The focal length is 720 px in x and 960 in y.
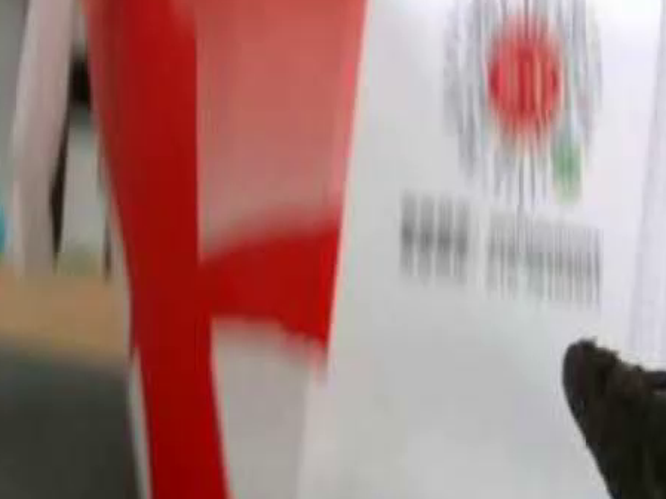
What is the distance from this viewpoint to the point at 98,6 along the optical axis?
257mm

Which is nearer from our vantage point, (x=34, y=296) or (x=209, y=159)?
(x=209, y=159)

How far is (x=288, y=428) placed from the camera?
0.663 feet

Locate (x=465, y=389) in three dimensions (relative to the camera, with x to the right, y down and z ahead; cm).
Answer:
(3.5, 3.0, 20.8)

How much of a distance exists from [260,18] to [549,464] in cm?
12.6

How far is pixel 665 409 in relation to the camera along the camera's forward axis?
105 mm

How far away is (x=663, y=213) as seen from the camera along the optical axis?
0.224m

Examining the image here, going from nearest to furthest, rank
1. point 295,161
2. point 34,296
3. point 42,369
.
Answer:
point 295,161
point 42,369
point 34,296

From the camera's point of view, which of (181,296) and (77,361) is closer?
(181,296)

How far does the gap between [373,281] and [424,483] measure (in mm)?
45

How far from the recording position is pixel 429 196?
0.671 feet

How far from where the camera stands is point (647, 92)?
0.733 feet

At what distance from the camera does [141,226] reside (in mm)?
240

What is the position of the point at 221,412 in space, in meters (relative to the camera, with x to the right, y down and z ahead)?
(-0.034, 0.037, 0.214)

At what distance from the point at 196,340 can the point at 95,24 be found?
0.337 ft

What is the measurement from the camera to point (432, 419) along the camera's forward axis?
0.676 ft

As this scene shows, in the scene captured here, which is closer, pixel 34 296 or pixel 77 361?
pixel 77 361

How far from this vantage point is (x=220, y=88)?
0.218 meters

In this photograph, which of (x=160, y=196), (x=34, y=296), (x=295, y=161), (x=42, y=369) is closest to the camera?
(x=295, y=161)

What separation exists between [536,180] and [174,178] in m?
0.105

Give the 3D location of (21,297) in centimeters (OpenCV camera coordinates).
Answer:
(-31.1, 3.4, 68.1)

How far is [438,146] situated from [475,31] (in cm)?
2.5

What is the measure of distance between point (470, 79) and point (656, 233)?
0.064 metres
